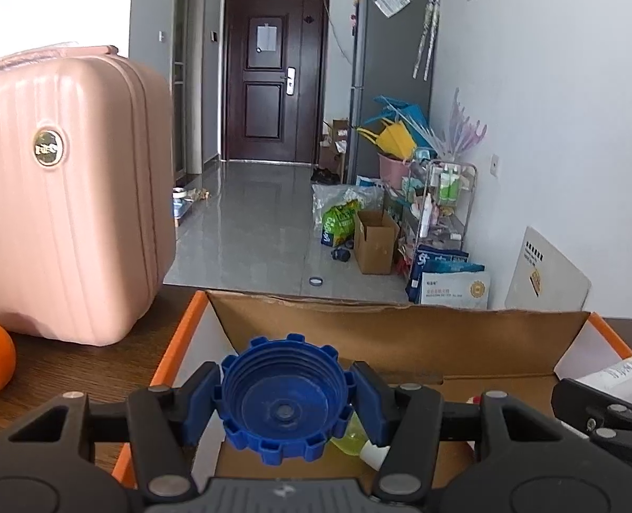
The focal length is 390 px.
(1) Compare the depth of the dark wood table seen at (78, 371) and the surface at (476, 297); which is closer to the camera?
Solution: dark wood table seen at (78, 371)
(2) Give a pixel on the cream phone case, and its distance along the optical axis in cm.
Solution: Not in frame.
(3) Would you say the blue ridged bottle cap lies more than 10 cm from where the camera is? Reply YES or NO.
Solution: YES.
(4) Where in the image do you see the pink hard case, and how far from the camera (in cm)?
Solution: (30, 208), 22.4 cm
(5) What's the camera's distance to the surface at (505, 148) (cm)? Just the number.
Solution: 145.5
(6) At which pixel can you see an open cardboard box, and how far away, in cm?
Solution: (394, 339), 28.5 cm
